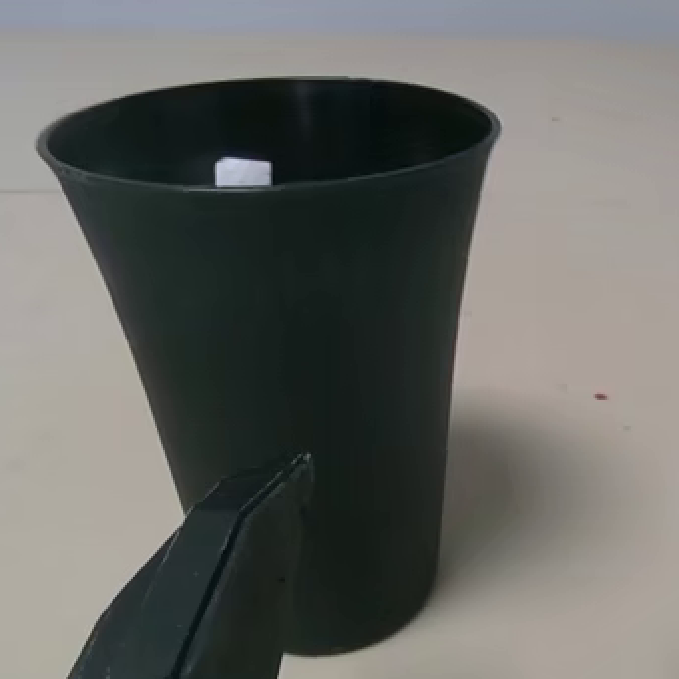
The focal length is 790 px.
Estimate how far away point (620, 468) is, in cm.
24.3
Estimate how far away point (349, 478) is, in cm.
15.4
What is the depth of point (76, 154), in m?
0.15
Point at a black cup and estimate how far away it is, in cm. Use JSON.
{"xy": [287, 309], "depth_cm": 12.7}
